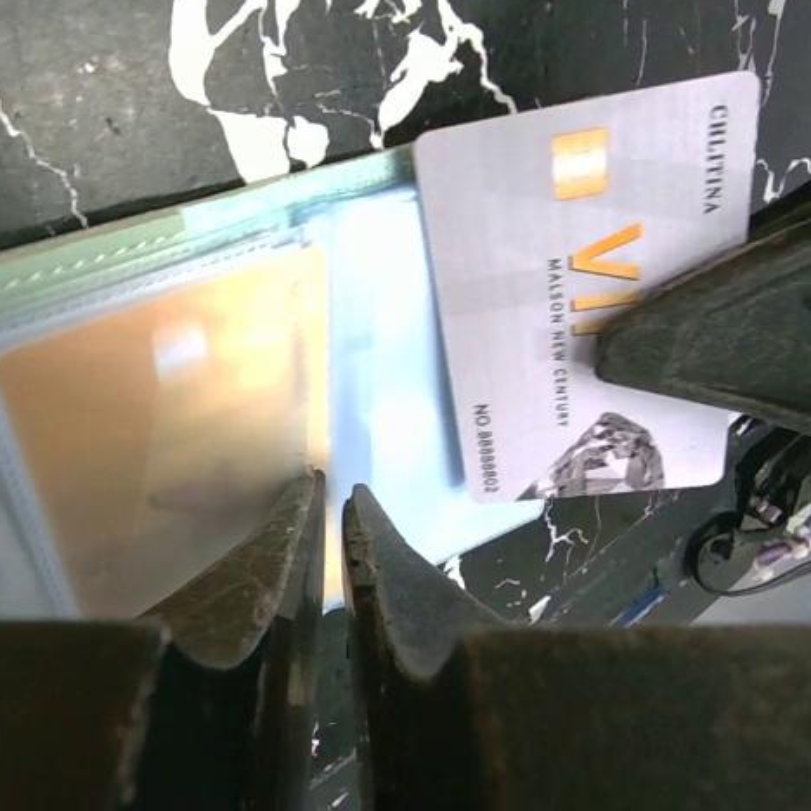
Query: need to line the fingers up with the protruding credit card, which way, left or right?
Result: Right
Query: How far ahead of the fingertips, along the gripper's axis, is the protruding credit card?
Result: 2.8 centimeters
